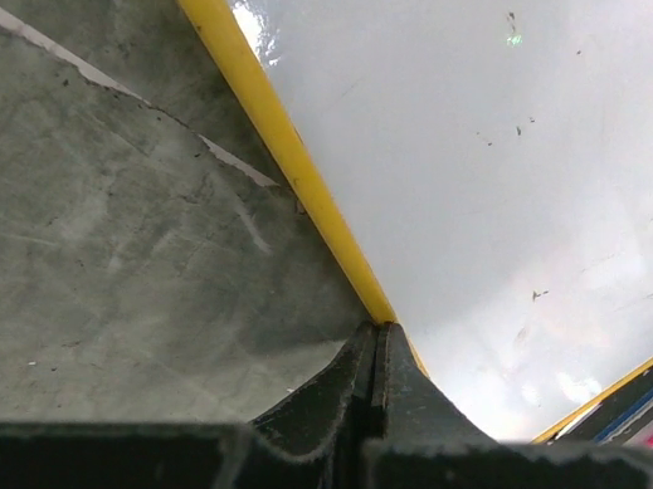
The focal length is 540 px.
In this picture, how far from the camera is point (415,245)? I need it in meters. No need to be exact. Tell me briefly. Estimated at 0.14 m.
How far back from the lens is point (195,284)? I need it in meters. No need to be exact. Answer in a sentence. I'd estimate 0.12 m.
Along the viewing direction, how far away is point (412,203)? I need it in meters. No need to be exact. Answer in a sentence. It's 0.13 m away.
camera to point (404,6) distance pls
I need it in meters. No need to be exact. Tell me briefly. 0.10 m.
Distance of point (427,372) relative to point (195,284)? I need it in meters. No need to be exact. Answer in a sentence. It comes to 0.09 m.
If you measured from the camera, how much farther would point (427,372) be than point (15,293)? I need it in meters. No need to be exact. Tell me briefly. Close to 0.07 m.
is point (620,121) further away than 0.096 m from cam yes
